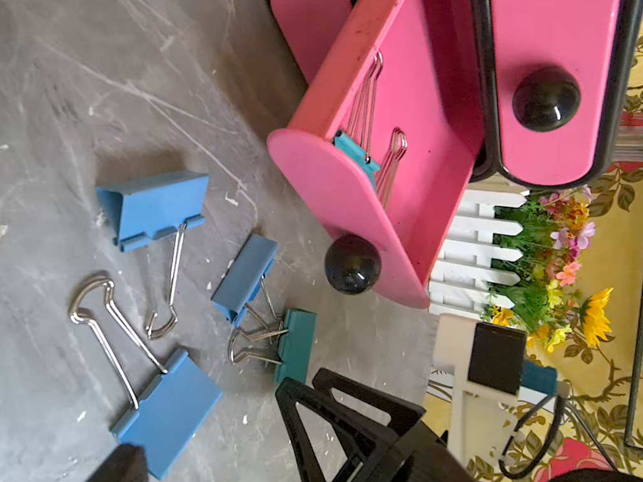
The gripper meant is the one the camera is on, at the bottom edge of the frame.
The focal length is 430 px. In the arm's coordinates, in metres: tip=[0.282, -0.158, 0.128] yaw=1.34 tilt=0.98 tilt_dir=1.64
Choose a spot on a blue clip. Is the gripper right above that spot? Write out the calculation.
Blue clip: at (150, 206)
Going straight down, the gripper lands at: (12, 328)
Gap right in the picture ≈ 0.055 m
Gap up in the picture ≈ 0.039 m
Picture right, in the arm's axes = (cos(yaw), sin(yaw)) = (cos(1.34), sin(1.34)) = (0.229, 0.973)
Picture up, in the arm's axes = (-sin(yaw), cos(yaw)) = (-0.973, 0.229)
Move = gap right × picture right + gap up × picture up = 0.055 × (0.229, 0.973) + 0.039 × (-0.973, 0.229) = (-0.025, 0.062) m
Target = tip + move = (0.282, -0.158) + (-0.025, 0.062) = (0.257, -0.096) m
Distance to move = √((-0.025)² + 0.062²) = 0.067 m
Lined up (within 0.02 m)? 0.067 ≥ 0.02, so no
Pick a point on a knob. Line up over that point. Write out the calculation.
Knob: at (547, 92)
Going straight down, the gripper lands at: (12, 328)
Gap right in the picture ≈ 0.206 m
Gap up in the picture ≈ 0.086 m
Picture right, in the arm's axes = (cos(yaw), sin(yaw)) = (cos(1.34), sin(1.34)) = (0.229, 0.973)
Picture up, in the arm's axes = (-sin(yaw), cos(yaw)) = (-0.973, 0.229)
Move = gap right × picture right + gap up × picture up = 0.206 × (0.229, 0.973) + 0.086 × (-0.973, 0.229) = (-0.037, 0.220) m
Target = tip + move = (0.282, -0.158) + (-0.037, 0.220) = (0.245, 0.062) m
Distance to move = √((-0.037)² + 0.220²) = 0.223 m
Lined up to begin with (within 0.02 m)? 0.223 ≥ 0.02, so no
